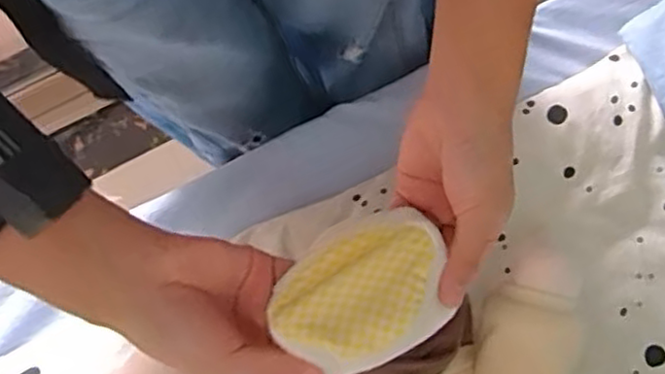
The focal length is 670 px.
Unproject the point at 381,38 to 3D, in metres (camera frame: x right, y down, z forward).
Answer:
(0.050, -0.149, 0.659)

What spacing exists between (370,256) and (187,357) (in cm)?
9.7

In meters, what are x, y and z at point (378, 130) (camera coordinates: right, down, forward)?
(0.046, -0.055, 0.651)

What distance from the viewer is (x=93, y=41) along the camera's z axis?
0.53 m

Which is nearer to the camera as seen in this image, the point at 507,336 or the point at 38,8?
the point at 507,336

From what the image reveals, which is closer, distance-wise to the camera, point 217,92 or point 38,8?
point 38,8

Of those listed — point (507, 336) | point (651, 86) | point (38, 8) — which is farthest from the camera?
point (651, 86)

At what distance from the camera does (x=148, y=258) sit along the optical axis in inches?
13.85

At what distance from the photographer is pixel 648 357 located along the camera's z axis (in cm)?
51.3

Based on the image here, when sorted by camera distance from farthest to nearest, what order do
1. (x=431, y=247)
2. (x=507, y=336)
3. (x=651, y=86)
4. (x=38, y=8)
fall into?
1. (x=651, y=86)
2. (x=38, y=8)
3. (x=507, y=336)
4. (x=431, y=247)

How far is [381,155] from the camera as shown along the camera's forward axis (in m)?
0.64

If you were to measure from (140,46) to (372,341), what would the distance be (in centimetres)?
32.2

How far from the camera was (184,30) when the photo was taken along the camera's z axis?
543 mm

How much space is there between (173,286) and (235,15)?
0.31 metres

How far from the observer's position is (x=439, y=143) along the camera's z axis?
35.8 centimetres

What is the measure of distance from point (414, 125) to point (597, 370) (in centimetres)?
28.8

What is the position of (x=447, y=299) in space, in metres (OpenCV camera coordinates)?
(0.063, 0.060, 0.361)

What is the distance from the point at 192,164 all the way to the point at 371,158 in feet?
1.25

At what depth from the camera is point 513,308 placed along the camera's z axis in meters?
0.43

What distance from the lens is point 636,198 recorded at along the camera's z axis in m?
0.54

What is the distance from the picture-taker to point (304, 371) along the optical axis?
14.43 inches

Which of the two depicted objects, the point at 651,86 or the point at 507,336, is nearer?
the point at 507,336

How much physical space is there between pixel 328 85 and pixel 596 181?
36.8 centimetres
